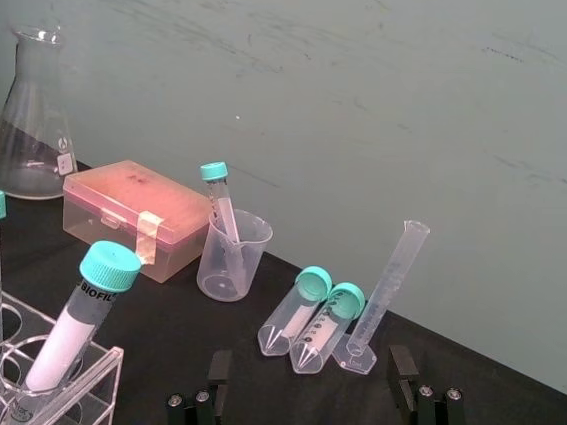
Prompt: How far back from the lens is the spot at x=478, y=87?
a: 38.3 centimeters
b: 76.4 centimeters
c: 27.1 centimeters
d: 54.1 centimeters
Response: d

Prompt: When you look at this photo, can you tell me which of the two, the spot at x=505, y=15 or the spot at x=243, y=44, is positioned farther away from the camera that took it?
a: the spot at x=505, y=15
b: the spot at x=243, y=44
Response: b

Prompt: Estimate how far from the lens the spot at x=102, y=150 is.
a: 55.3 centimeters
b: 81.4 centimeters
Response: b

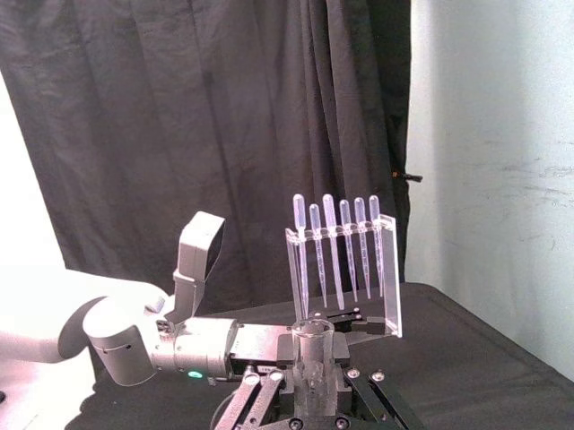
Prompt: How far back from the lens is the spot at x=36, y=90?
a: 213.4 centimeters
b: 113.5 centimeters
Response: b

Prompt: When you look at this photo, can you tell me which of the two, the spot at x=425, y=17 or the spot at x=126, y=304, is positioned farther away from the camera that took it?
a: the spot at x=126, y=304
b: the spot at x=425, y=17
Response: b

Prompt: Estimate how far from the lens the spot at x=146, y=95 is.
a: 113.6 centimeters
b: 299.8 centimeters
c: 184.6 centimeters
Response: a

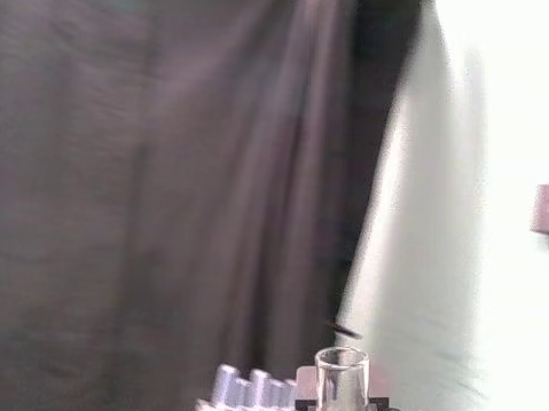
Prompt: How far back from the lens is the spot at x=4, y=170?
a: 68.4 centimeters
b: 124.3 centimeters
c: 37.7 centimeters
d: 20.7 centimeters
Response: b

Prompt: Estimate how far from the lens the spot at x=185, y=45 is.
a: 273.1 centimeters
b: 127.2 centimeters
Response: b

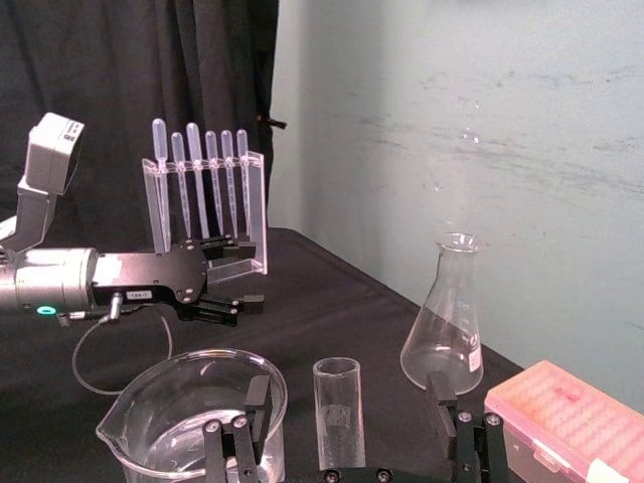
Prompt: How far back from the lens is the spot at x=371, y=374?
a: 77.3 centimeters
b: 141.4 centimeters
c: 258.7 centimeters
d: 42.2 centimeters
Response: d

Prompt: Estimate how far from the lens the spot at x=544, y=318 is.
a: 124.4 centimeters
b: 68.0 centimeters
Response: b

